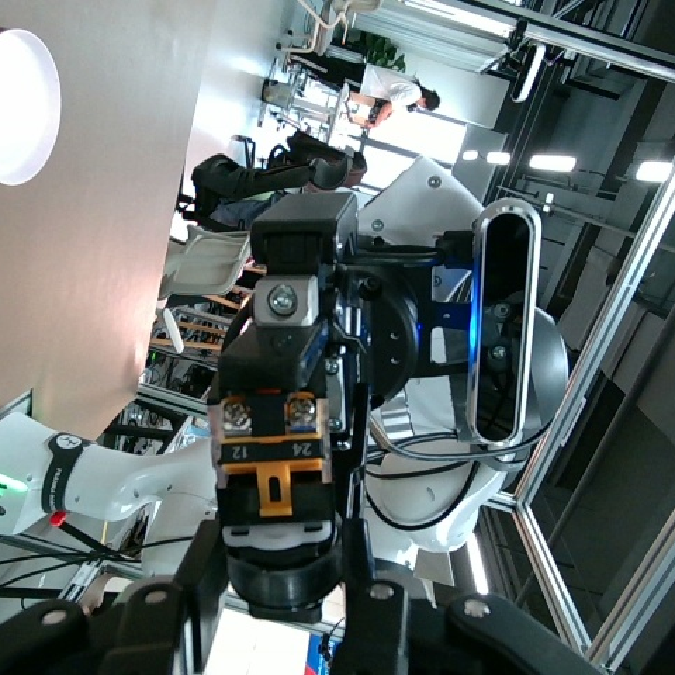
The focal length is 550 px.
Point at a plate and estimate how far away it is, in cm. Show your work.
Position in the image: (9, 94)
Edges: (9, 30), (9, 184)
Size in the image = 184 − 30 = 154 px
True size ≈ 17.8 cm
Depth = focal length × true size ÷ size in the image = 550 × 17.8 ÷ 154 = 63.6 cm
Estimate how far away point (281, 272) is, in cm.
16.8
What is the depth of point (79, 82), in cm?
81.2
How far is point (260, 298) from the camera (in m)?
0.163
